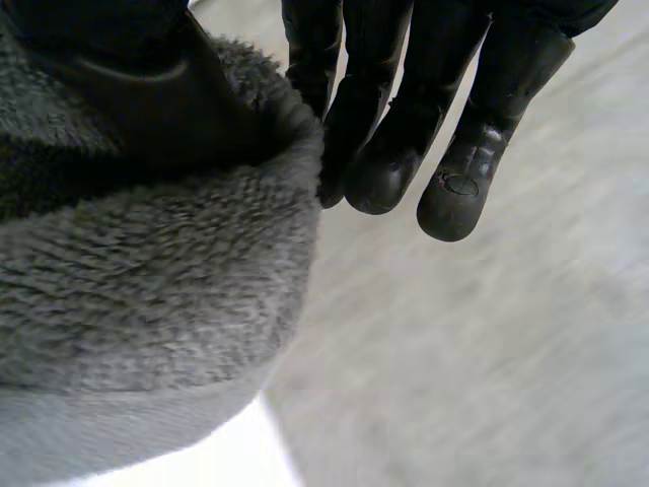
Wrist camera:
### From the camera's point of view, which is nearer: the spot at pixel (416, 320) or the spot at pixel (236, 471)?
[A] the spot at pixel (236, 471) [B] the spot at pixel (416, 320)
[A] the spot at pixel (236, 471)

### What's the distance between the spot at pixel (416, 320) and the spot at pixel (527, 404)?
[A] 0.077 meters [B] 0.124 meters [C] 0.320 meters [D] 0.199 meters
[D] 0.199 meters

### Is the spot at pixel (295, 465) at a shallower depth than the spot at pixel (624, 406)?
[A] Yes [B] No
[B] No

### Please compute the straight-line distance between the spot at pixel (236, 471) and the spot at pixel (624, 406).
[A] 0.547 meters [B] 0.386 meters [C] 0.775 meters [D] 1.099 meters
[A] 0.547 meters

### how far away is the spot at pixel (531, 224) from the camera in this shot
[A] 0.619 meters [B] 1.263 meters
[A] 0.619 meters

### What's the distance to the spot at pixel (527, 404) from the camera position?
[A] 1.238 meters [B] 0.131 meters [C] 0.586 meters [D] 0.278 meters
[C] 0.586 meters

### What's the range from the camera to the spot at pixel (291, 373)?
[A] 0.682 meters [B] 1.139 meters
[A] 0.682 meters

